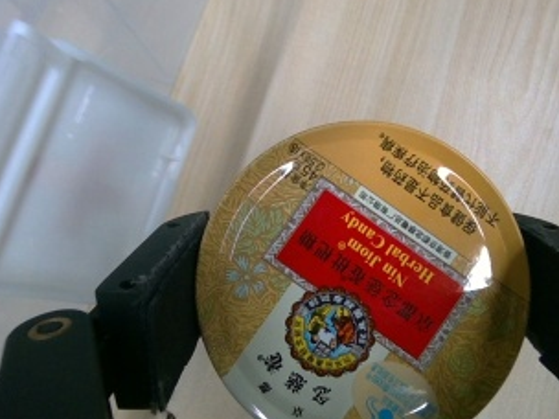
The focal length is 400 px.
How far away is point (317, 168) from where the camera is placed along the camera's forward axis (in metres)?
0.080

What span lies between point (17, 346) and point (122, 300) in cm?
1.5

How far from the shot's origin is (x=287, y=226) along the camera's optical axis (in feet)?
0.261

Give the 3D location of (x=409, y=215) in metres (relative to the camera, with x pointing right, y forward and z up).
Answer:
(0.026, 0.077, -0.001)

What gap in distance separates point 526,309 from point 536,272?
1.0 centimetres

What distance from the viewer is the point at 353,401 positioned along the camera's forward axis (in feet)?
0.252

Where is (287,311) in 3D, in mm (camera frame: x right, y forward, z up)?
(2, 79, -20)

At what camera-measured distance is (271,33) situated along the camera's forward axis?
203mm

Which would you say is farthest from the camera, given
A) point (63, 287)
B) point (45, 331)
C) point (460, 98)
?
point (460, 98)

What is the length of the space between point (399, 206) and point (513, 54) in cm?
16.7

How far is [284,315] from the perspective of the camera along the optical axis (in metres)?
0.079

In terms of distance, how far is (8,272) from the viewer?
113mm

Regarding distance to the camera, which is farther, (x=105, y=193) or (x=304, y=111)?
(x=304, y=111)

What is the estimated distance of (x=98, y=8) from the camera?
0.213 meters

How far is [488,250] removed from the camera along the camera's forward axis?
0.246 feet

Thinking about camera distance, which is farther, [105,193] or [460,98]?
[460,98]

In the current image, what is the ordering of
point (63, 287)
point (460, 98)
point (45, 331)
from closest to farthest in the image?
1. point (45, 331)
2. point (63, 287)
3. point (460, 98)

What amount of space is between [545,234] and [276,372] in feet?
0.208

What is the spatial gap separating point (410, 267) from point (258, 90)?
146 mm

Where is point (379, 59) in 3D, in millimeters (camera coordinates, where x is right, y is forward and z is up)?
(50, 196, 75)

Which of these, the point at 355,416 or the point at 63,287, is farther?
the point at 63,287

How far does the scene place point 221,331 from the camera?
8.1cm

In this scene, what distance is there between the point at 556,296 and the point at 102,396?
0.267ft
